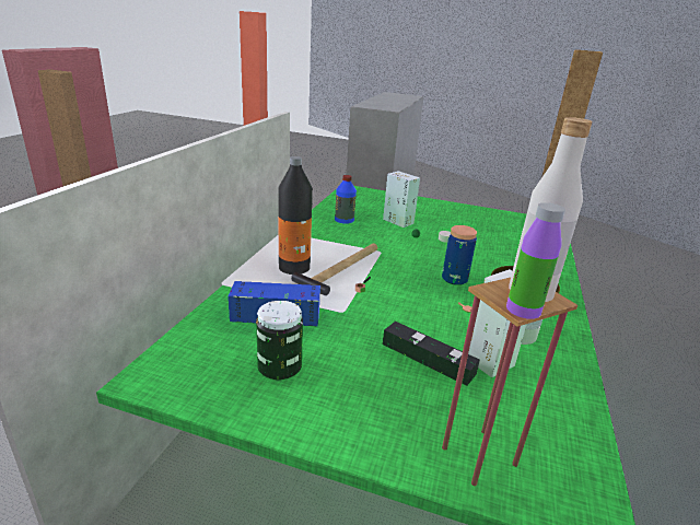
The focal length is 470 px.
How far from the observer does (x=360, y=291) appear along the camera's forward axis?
1.228 metres

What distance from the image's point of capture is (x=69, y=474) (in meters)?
1.185

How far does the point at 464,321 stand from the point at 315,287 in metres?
0.368

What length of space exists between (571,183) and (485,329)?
44.9cm

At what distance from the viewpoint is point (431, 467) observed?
0.760 meters

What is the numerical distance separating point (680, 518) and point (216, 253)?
5.626ft

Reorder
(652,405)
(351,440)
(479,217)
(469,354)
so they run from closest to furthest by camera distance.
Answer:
(351,440) → (469,354) → (479,217) → (652,405)

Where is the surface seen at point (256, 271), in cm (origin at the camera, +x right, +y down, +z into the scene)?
(-25.5, 2.5, 129.5)

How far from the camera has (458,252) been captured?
1253 millimetres

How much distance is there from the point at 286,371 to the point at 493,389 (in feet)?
1.246

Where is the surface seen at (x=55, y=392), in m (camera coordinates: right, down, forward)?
(-0.677, 0.298, 1.091)

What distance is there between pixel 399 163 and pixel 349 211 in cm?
94.6

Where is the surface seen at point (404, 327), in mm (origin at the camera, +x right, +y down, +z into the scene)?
(118, 142, 1034)

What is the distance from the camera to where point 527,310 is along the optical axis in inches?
23.15

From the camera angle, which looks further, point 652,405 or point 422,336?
point 652,405

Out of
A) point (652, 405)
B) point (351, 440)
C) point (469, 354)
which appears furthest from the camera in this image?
point (652, 405)

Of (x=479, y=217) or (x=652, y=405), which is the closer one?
(x=479, y=217)

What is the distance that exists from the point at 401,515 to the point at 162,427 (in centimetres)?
80.5

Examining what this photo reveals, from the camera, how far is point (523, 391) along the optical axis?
93.7 cm

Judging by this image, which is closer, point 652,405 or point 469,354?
point 469,354

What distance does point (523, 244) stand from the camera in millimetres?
570

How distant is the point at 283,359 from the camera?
89.1 centimetres

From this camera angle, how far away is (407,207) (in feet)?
5.291
